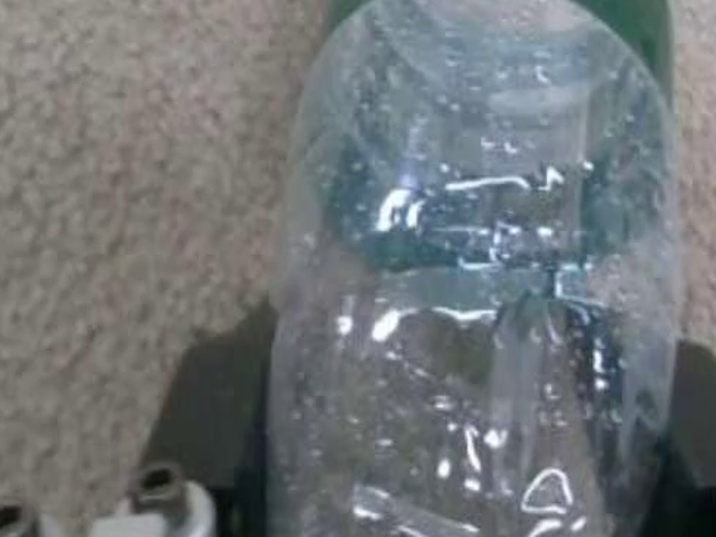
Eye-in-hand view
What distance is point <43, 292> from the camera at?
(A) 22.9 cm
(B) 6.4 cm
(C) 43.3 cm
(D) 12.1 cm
(D) 12.1 cm
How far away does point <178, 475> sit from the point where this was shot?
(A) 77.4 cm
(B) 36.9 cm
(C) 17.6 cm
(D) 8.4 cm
(D) 8.4 cm
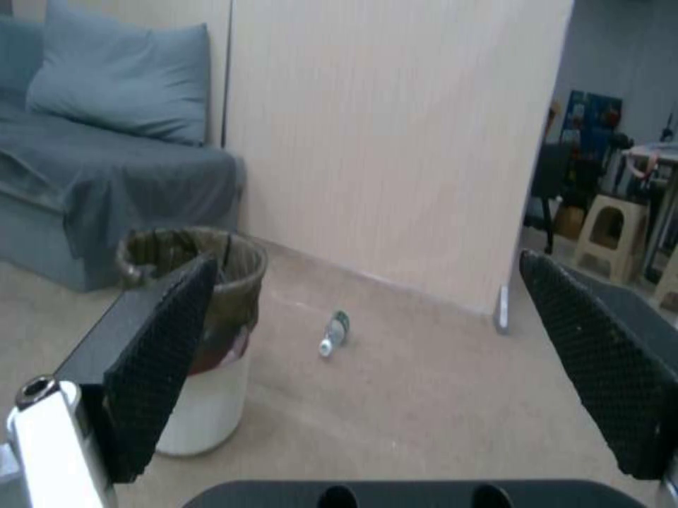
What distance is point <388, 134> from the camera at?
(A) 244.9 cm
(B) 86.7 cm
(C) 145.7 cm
(C) 145.7 cm
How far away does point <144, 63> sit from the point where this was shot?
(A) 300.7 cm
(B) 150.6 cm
(B) 150.6 cm
